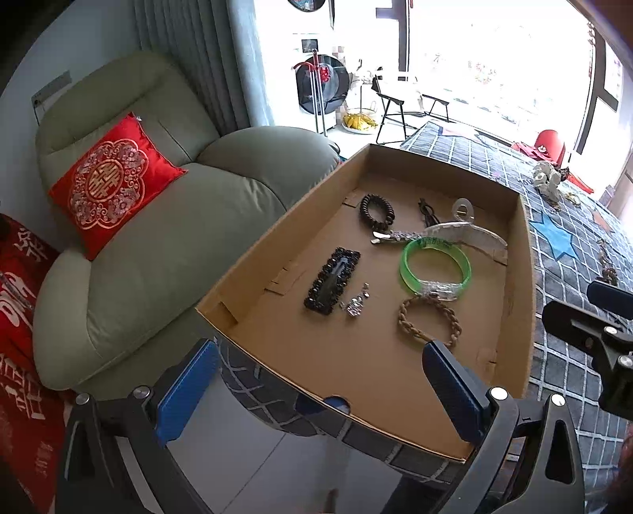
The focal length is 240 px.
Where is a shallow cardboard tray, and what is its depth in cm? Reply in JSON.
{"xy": [363, 359], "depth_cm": 18.6}
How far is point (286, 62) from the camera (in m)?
0.80
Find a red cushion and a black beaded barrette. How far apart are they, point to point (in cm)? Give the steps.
Red cushion: pixel (122, 174), depth ≈ 51.5 cm
Black beaded barrette: pixel (330, 282), depth ≈ 22.7 cm
Gap in the image plane ≈ 67.8 cm
Depth gap = 51.5 - 22.7 = 28.8 cm
Straight-line distance = sqrt(gap in the image plane^2 + depth gap^2) = sqrt(67.8^2 + 28.8^2) = 73.7 cm
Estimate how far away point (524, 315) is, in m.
0.15
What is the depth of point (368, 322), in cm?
20.7
